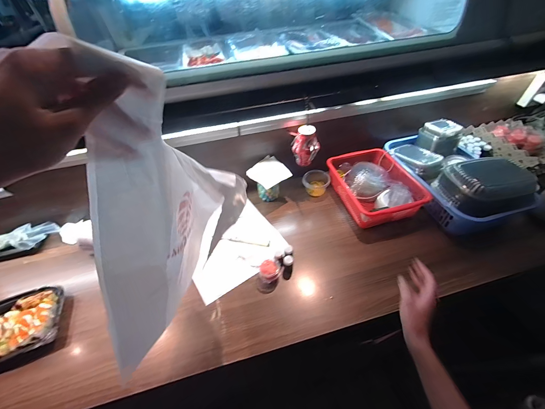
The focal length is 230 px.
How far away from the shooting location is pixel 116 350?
1.024 ft

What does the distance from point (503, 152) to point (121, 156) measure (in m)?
1.38

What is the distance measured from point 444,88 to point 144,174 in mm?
1279

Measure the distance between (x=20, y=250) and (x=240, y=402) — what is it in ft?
3.57

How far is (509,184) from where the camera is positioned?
754 mm

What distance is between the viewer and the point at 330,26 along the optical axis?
0.98 meters

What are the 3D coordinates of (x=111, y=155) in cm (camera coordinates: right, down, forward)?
(-15.2, -4.6, 22.0)

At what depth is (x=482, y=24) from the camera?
0.90 meters

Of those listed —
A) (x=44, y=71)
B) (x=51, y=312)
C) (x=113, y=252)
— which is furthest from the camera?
(x=51, y=312)

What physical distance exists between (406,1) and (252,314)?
4.043 ft

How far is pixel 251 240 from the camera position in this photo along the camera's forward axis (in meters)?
0.80

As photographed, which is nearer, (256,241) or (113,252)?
(113,252)

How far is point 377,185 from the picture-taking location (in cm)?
86.7

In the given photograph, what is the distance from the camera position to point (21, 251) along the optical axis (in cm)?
79.3

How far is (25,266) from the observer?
800mm

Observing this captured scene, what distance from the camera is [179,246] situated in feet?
1.25

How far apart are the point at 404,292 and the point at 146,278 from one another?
469 mm

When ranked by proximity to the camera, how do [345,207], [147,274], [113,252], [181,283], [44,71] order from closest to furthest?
[44,71] → [113,252] → [147,274] → [181,283] → [345,207]

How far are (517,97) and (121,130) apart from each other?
1550 millimetres

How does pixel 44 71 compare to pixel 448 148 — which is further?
pixel 448 148

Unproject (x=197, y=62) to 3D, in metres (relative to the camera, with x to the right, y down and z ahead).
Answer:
(-0.250, -0.475, 0.784)

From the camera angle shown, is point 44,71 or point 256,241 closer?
point 44,71

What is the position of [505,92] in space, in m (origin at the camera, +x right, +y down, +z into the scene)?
(1.029, -0.496, 1.035)
